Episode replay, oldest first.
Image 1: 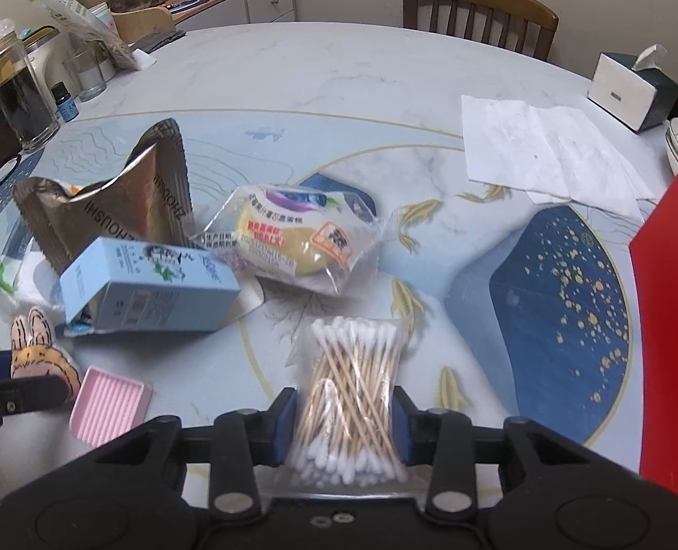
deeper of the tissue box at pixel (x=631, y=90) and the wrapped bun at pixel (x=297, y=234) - the tissue box
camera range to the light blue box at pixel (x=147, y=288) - 134 millimeters
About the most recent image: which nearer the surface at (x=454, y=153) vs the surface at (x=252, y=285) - the surface at (x=252, y=285)
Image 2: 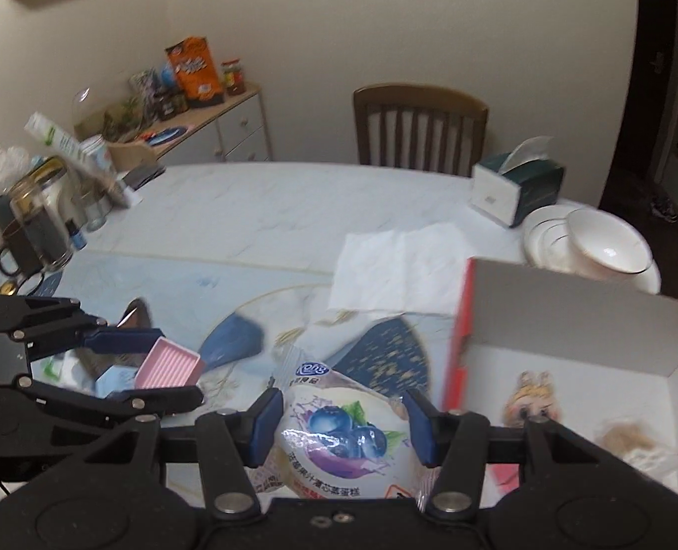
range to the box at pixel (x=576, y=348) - 298 millimeters
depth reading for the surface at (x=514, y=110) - 968 millimeters
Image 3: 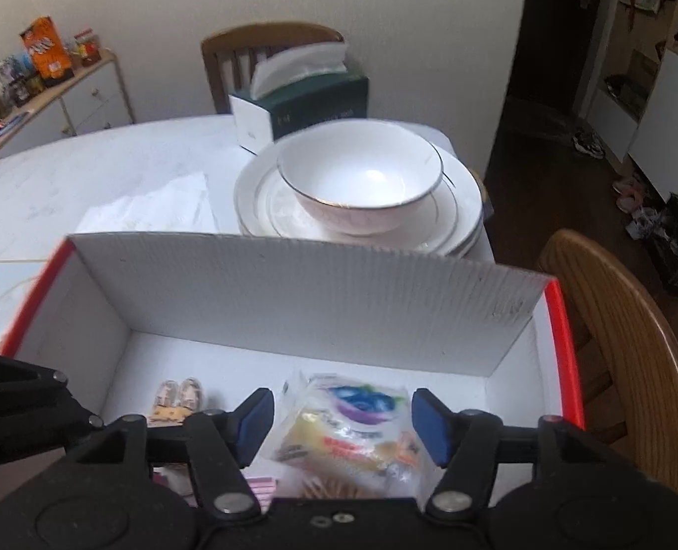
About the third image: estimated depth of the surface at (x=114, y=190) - 376 millimeters
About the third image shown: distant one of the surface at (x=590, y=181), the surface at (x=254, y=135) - the surface at (x=590, y=181)
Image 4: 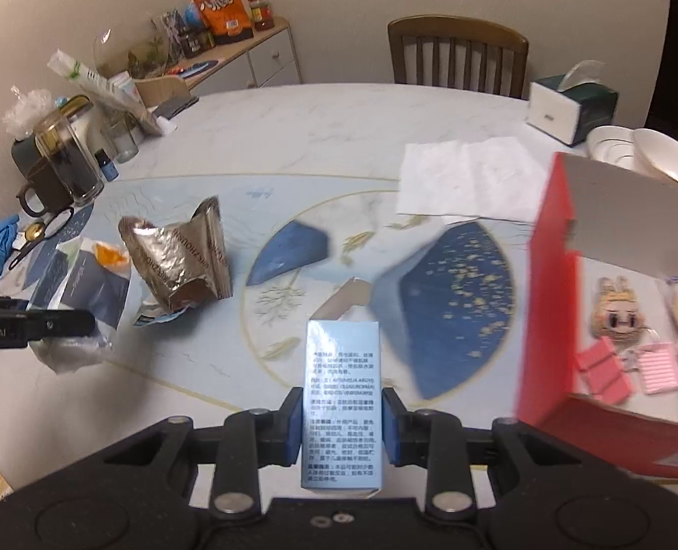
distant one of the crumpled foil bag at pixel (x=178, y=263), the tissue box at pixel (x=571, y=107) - the tissue box
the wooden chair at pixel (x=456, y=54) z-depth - 980 millimeters
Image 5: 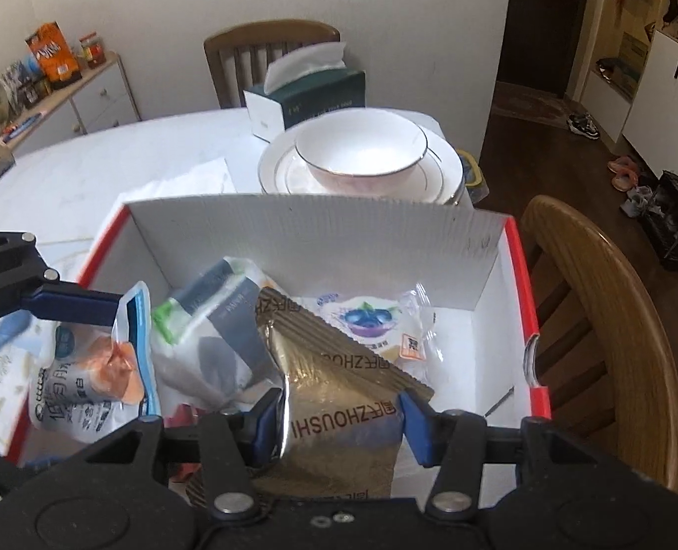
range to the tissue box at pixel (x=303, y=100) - 403 millimeters
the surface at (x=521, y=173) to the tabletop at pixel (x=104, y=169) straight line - 1655 millimeters
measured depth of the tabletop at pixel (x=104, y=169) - 477 millimeters
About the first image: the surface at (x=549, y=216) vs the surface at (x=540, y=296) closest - the surface at (x=540, y=296)
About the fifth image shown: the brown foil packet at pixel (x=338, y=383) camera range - 118 millimeters
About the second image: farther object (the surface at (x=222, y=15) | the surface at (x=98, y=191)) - the surface at (x=222, y=15)
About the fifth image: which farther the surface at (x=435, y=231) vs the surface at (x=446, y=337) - the surface at (x=446, y=337)
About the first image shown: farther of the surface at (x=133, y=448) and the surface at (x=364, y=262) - the surface at (x=364, y=262)
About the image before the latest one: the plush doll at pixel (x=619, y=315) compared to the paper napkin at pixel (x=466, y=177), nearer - the plush doll
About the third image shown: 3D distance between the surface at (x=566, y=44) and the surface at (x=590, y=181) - 1113 millimeters
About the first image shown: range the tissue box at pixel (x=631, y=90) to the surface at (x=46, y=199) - 528 millimeters
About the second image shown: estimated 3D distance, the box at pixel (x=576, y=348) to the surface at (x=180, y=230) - 553 millimeters
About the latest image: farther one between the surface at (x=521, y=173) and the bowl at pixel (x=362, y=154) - the surface at (x=521, y=173)
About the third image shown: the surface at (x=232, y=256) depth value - 193 millimeters
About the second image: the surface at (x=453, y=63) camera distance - 947 millimeters
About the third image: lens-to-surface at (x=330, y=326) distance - 215 millimeters
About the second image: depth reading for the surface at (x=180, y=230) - 537 millimeters
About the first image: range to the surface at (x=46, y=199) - 139 millimeters
